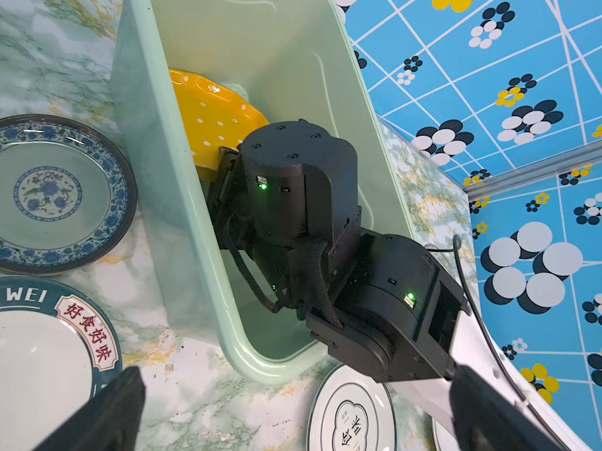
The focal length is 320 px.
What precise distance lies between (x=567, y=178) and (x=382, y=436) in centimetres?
77.4

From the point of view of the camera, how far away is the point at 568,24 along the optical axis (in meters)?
0.567

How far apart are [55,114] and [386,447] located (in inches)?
24.98

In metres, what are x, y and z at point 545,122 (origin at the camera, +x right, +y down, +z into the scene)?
(0.584, -0.232, 0.771)

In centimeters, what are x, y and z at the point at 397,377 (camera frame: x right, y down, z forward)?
(5.8, 8.5, 20.2)

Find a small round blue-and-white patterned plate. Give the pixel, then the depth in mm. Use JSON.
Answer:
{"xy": [36, 192], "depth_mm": 308}

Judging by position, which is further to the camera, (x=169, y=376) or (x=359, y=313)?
(x=169, y=376)

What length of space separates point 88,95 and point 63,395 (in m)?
0.296

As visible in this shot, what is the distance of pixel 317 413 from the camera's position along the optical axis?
1.527ft

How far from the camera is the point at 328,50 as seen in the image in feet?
1.293

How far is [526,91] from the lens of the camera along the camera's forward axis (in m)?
0.700

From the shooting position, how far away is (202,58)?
0.413 m

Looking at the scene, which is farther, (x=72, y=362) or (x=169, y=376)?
(x=169, y=376)

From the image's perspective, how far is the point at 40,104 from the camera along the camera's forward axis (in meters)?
0.325

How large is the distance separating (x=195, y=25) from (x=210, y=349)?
361 millimetres

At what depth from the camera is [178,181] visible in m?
0.215

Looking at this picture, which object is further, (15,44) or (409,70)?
(409,70)

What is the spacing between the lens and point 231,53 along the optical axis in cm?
42.5

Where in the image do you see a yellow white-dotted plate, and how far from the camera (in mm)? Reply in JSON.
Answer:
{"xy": [215, 111], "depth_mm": 439}
